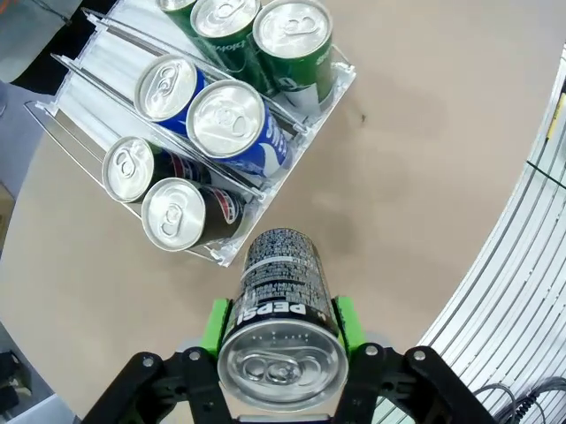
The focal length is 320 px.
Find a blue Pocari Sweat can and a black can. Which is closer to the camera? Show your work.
Blue Pocari Sweat can: pixel (231, 123), depth ≈ 19.2 cm
Black can: pixel (186, 214), depth ≈ 21.5 cm
Compare the depths: 19.2 < 21.5
Closer: blue Pocari Sweat can
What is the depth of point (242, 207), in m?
0.317
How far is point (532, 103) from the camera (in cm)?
28.5
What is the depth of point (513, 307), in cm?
40.9
